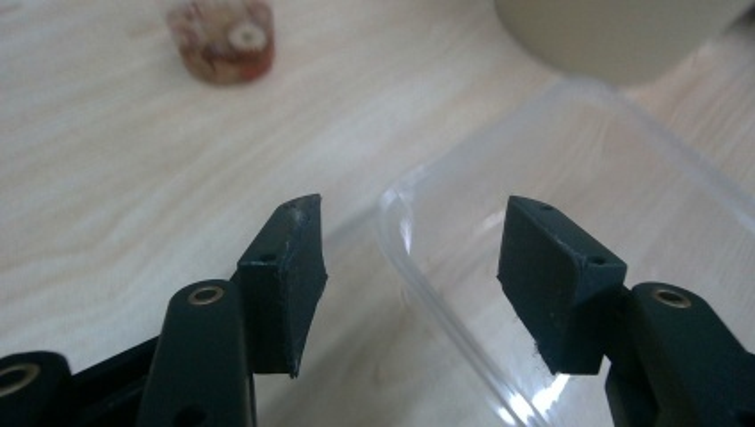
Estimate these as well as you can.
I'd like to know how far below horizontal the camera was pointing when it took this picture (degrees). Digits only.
62

